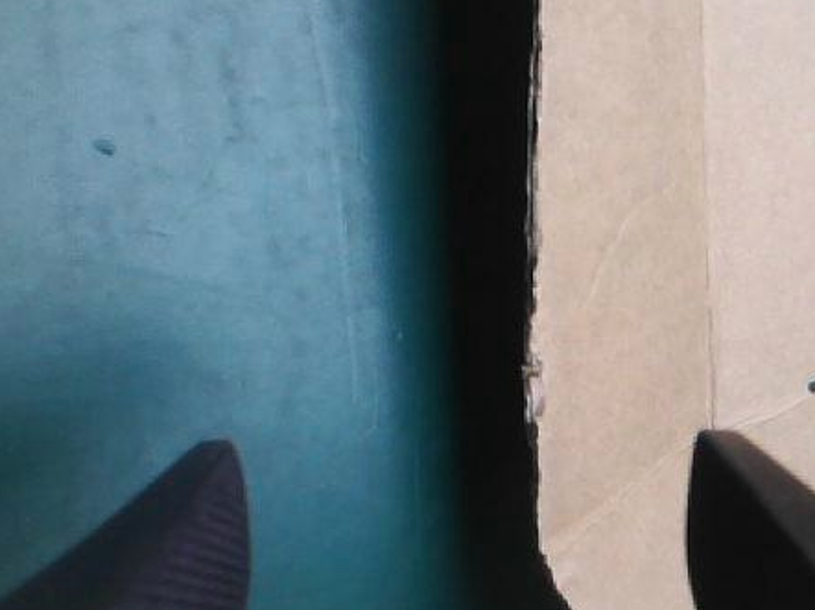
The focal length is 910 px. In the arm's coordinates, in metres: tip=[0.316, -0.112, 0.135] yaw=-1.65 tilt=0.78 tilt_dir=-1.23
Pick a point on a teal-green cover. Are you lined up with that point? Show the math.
Teal-green cover: at (120, 142)
Where the gripper would land, going straight down: (226, 419)
Offset right in the image ~ -0.017 m
Offset up in the image ~ 0.051 m
Image right, in the arm's axes = (cos(yaw), sin(yaw)) = (cos(-1.65), sin(-1.65)) = (-0.079, -0.997)
Image up, in the arm's axes = (-sin(yaw), cos(yaw)) = (0.997, -0.079)
Move = offset right * image right + offset up * image up = -0.017 * (-0.079, -0.997) + 0.051 * (0.997, -0.079) = (0.052, 0.013) m
Goal = tip + move = (0.316, -0.112) + (0.052, 0.013) = (0.368, -0.099) m
Distance to move = sqrt(0.052**2 + 0.013**2) = 0.054 m
Lined up (within 0.02 m)? 0.054 >= 0.02, so no
